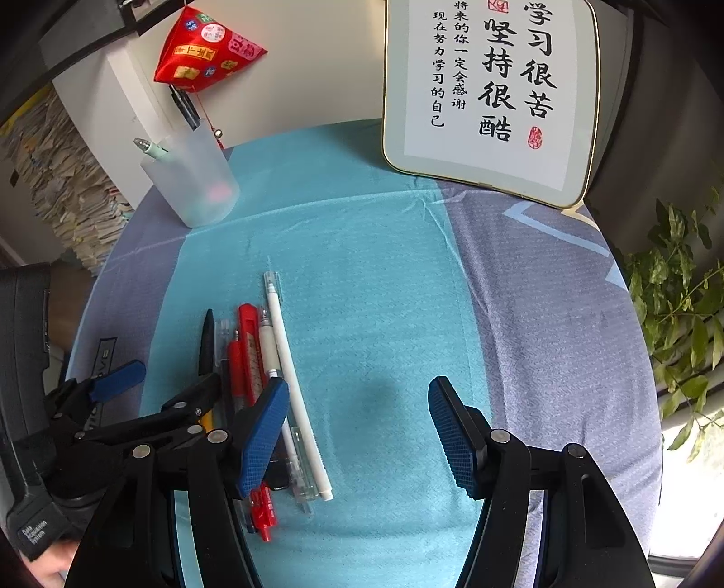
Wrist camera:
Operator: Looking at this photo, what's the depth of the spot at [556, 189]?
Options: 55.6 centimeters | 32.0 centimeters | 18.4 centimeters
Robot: 18.4 centimeters
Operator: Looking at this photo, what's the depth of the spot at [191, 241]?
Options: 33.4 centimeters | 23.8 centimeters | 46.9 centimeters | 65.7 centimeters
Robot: 23.8 centimeters
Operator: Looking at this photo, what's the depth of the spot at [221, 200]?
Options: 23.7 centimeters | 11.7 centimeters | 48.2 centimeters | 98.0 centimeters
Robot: 23.7 centimeters
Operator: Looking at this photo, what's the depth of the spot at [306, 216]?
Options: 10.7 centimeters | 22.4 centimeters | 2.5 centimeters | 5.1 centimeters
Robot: 22.4 centimeters
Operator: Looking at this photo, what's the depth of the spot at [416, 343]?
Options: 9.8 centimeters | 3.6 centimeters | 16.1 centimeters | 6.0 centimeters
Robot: 16.1 centimeters
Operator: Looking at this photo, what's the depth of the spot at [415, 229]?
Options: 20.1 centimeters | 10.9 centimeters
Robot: 20.1 centimeters
